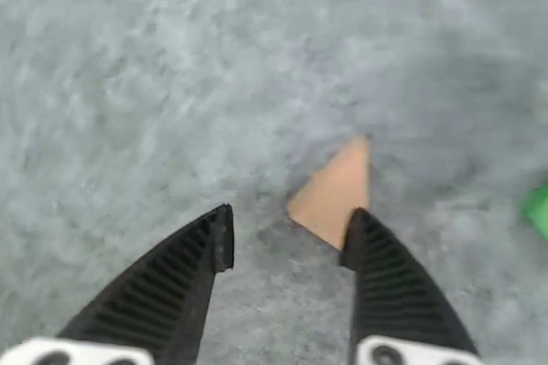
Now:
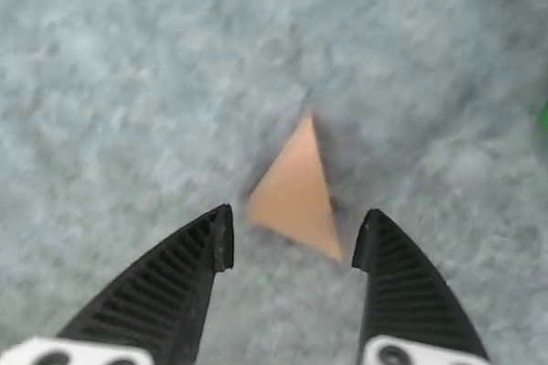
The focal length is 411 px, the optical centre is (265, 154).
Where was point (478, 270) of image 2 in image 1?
hidden
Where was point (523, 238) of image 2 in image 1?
[484, 295]
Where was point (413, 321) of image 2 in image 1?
on the gripper
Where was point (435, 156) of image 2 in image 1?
[441, 210]
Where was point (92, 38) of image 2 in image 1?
[196, 26]
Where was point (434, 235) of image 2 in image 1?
hidden
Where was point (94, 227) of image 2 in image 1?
[124, 198]
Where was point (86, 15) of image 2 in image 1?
[198, 3]
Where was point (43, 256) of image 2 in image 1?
[60, 215]
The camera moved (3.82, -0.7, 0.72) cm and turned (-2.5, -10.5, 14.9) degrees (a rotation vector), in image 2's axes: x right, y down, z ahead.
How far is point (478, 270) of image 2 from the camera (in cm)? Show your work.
Match in image 1: hidden, so can't triangulate
Depth ≈ 14.2 cm
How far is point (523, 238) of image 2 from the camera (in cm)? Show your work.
Match in image 1: (484, 295)
Lens distortion: small
Without the rotation = (484, 295) rotated by (2.5, 10.5, -14.9) degrees = (620, 214)
Parallax in x = 620 − 523 = 97 px
Pixels from centre = 620 − 265 = 355 px
Depth = (focal length × move right − pixels from centre × move ahead) ÷ parallax = (411 × 3.82 − 355 × 0.72) ÷ 97 = (1570.02 − 255.6) ÷ 97 = 1314.42 ÷ 97 = 13.6 cm
